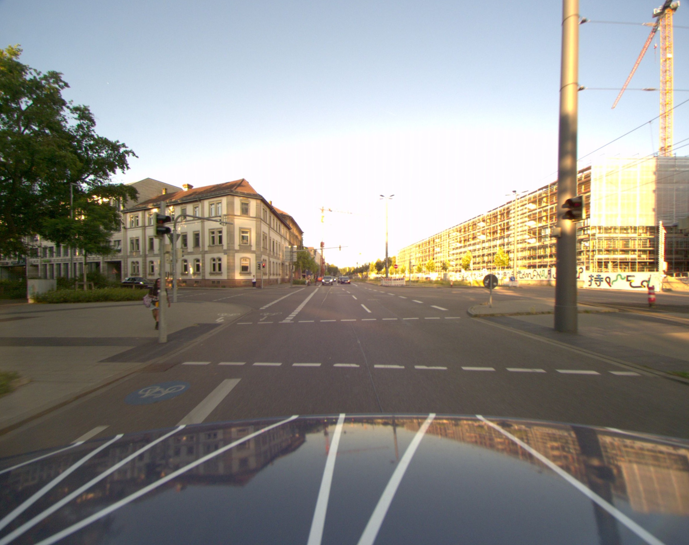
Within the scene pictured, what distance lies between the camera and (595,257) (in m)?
47.0

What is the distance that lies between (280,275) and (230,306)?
3527 centimetres

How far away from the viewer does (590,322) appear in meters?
8.18

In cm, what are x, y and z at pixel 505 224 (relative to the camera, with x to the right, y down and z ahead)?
(4434, -1307, 7462)

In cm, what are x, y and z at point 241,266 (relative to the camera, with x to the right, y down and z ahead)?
(-1362, -76, 3476)

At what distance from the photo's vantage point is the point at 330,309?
12.9 meters

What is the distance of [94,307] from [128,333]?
8.12 m

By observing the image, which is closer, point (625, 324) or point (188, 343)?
point (188, 343)

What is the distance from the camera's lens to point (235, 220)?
1354 inches

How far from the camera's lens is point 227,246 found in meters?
34.4

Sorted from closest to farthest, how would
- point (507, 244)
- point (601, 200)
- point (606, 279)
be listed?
point (606, 279), point (601, 200), point (507, 244)

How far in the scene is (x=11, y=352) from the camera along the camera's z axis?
5735mm

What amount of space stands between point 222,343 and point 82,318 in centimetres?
769

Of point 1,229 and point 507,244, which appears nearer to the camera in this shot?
point 1,229

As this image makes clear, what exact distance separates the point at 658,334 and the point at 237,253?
117ft

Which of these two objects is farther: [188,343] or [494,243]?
[494,243]

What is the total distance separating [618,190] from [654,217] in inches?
302

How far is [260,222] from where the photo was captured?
3598 cm

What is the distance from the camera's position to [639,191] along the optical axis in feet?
150

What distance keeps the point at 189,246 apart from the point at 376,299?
33.9m

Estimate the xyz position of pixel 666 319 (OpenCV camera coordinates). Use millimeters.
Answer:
(10332, 1525, 8622)

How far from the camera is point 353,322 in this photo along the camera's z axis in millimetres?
9346

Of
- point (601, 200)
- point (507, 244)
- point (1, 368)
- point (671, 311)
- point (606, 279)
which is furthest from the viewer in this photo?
point (507, 244)
